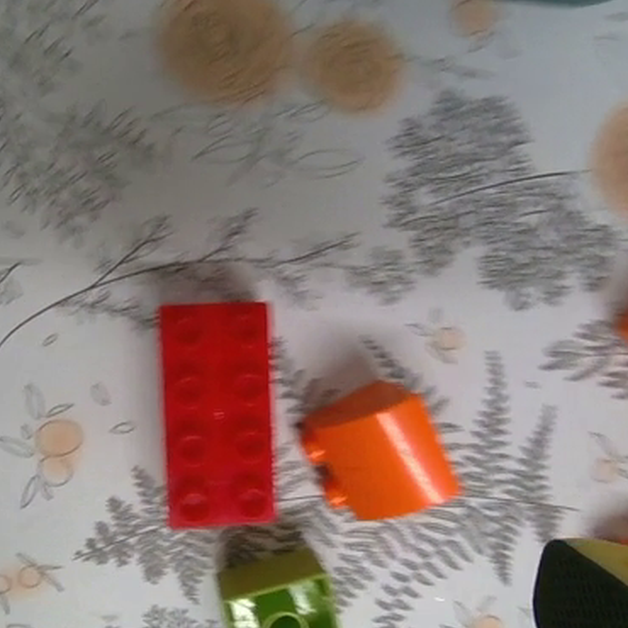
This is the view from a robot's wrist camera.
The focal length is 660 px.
Best lateral move for the gripper to clear the green square brick located at 279,599: left.
Sliding the green square brick located at 279,599 over to the small red lego located at 214,345 would move it in the image in this vertical direction: up.
With the camera unmoved, the horizontal direction the small red lego located at 214,345 must move in to be centred is right.
